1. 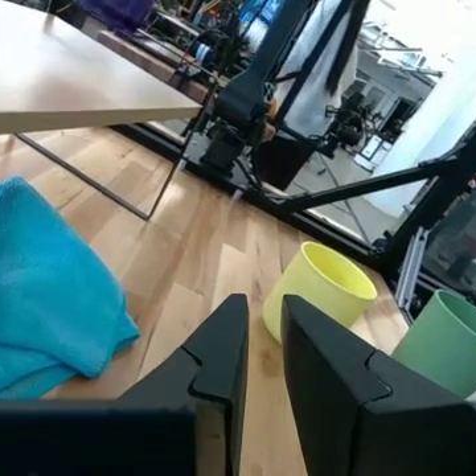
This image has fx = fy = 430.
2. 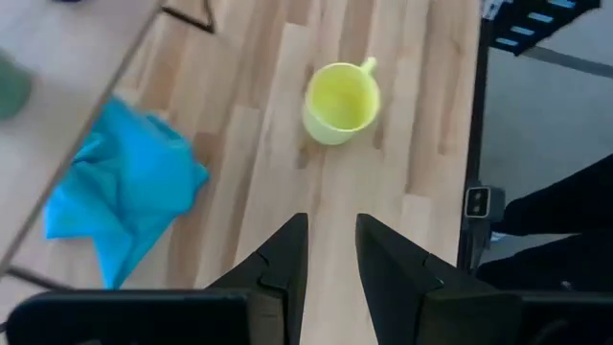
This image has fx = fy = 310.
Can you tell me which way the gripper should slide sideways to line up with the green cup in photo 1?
right

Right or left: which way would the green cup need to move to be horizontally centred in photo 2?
right

